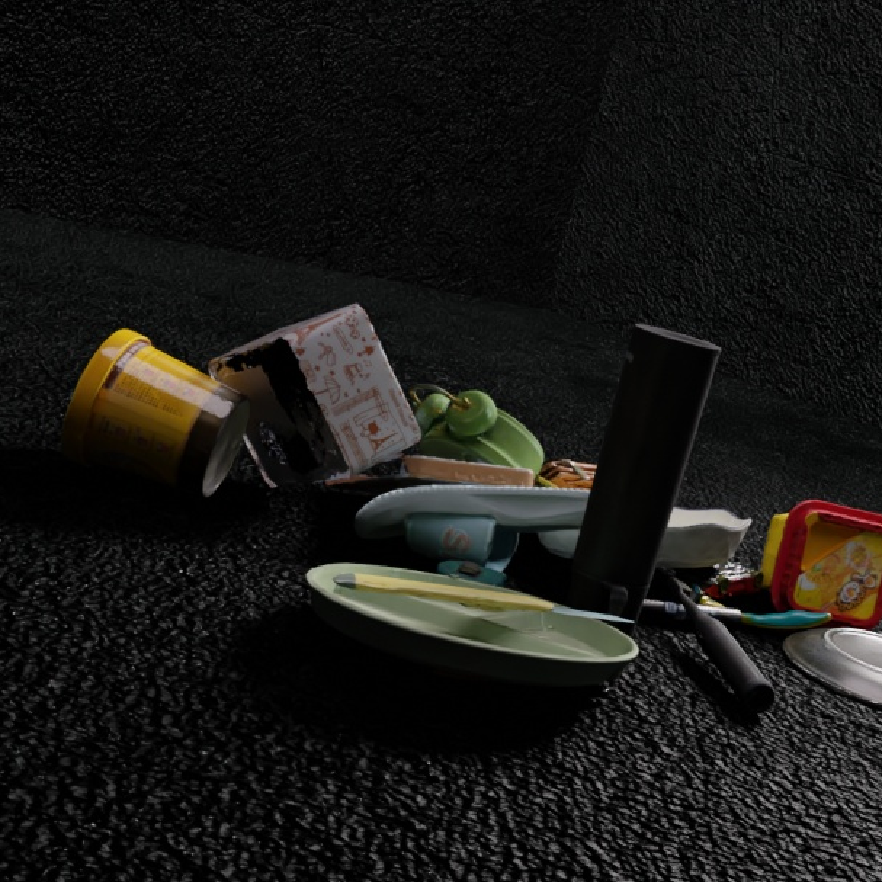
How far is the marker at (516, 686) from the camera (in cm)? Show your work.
Opposite edges: (429, 678), (607, 689)
Real size across the view ≈ 11.9 cm
Size in the image = sqrt((607 - 429)^2 + (689 - 678)^2) = 178 px
Focal length ≈ 1330 px
Distance from the camera = focal length * real size / size in the image = 1330 * 11.9 / 178 = 88.9 cm
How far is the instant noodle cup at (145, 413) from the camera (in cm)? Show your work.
Opposite edges: (77, 381), (235, 461)
Real size across the view ≈ 14.7 cm
Size in the image = sqrt((235 - 77)^2 + (461 - 381)^2) = 177 px
Distance from the camera = focal length * real size / size in the image = 1330 * 14.7 / 177 = 110.5 cm
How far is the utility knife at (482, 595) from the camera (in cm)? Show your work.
Opposite edges: (334, 580), (625, 618)
Real size across the view ≈ 19.6 cm
Size in the image = sqrt((625 - 334)^2 + (618 - 580)^2) = 293 px
Distance from the camera = focal length * real size / size in the image = 1330 * 19.6 / 293 = 89.0 cm
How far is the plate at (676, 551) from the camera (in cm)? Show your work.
Opposite edges: (538, 538), (744, 538)
Real size across the view ≈ 19.3 cm
Size in the image = 744 - 538 = 206 px
Distance from the camera = focal length * real size / size in the image = 1330 * 19.3 / 206 = 124.6 cm
